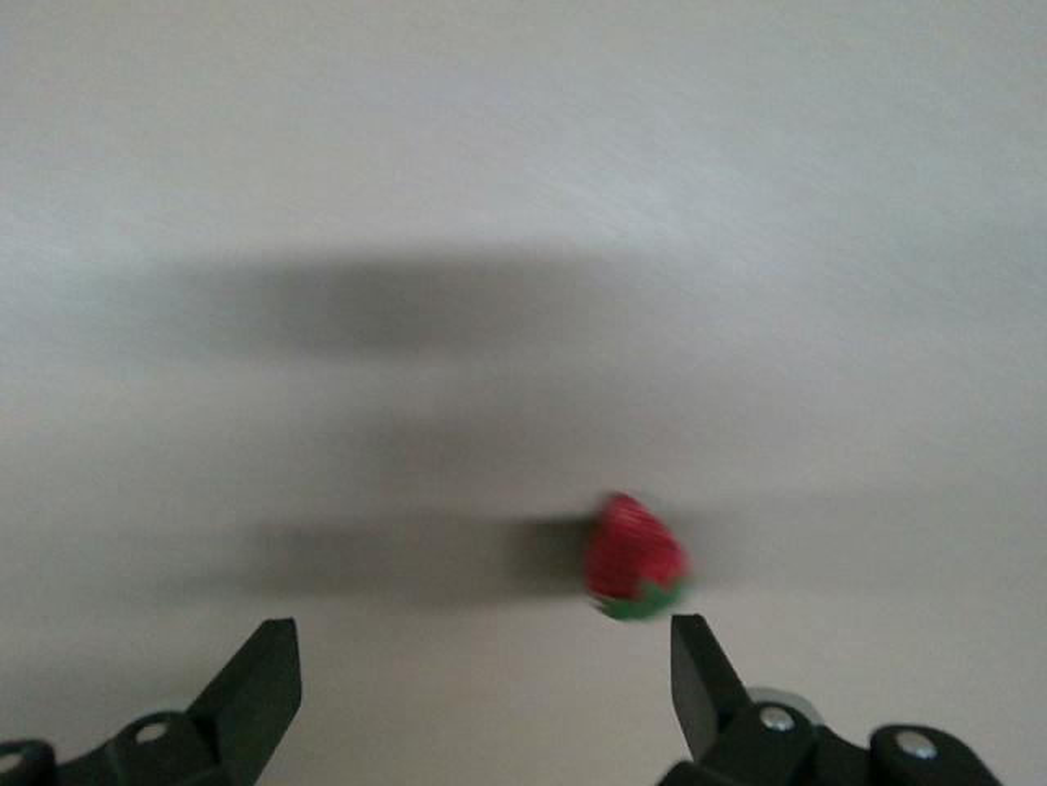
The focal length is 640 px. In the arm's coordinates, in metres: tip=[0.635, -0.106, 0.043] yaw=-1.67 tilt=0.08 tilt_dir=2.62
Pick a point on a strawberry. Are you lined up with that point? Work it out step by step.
Strawberry: pixel (638, 573)
Going straight down, the gripper lands at: (498, 549)
Gap right in the image ≈ 0.043 m
Gap up in the image ≈ 0.004 m
Image right, in the arm's axes = (cos(yaw), sin(yaw)) = (cos(-1.67), sin(-1.67)) = (-0.099, -0.995)
Image up, in the arm's axes = (-sin(yaw), cos(yaw)) = (0.995, -0.099)
Move = gap right · image right + gap up · image up = 0.043 · (-0.099, -0.995) + 0.004 · (0.995, -0.099) = (0.000, -0.043) m
Goal = tip + move = (0.635, -0.106) + (0.000, -0.043) = (0.635, -0.149) m
Distance to move = √(0.000² + (-0.043)²) = 0.043 m
Lined up (within 0.02 m)? 0.043 ≥ 0.02, so no
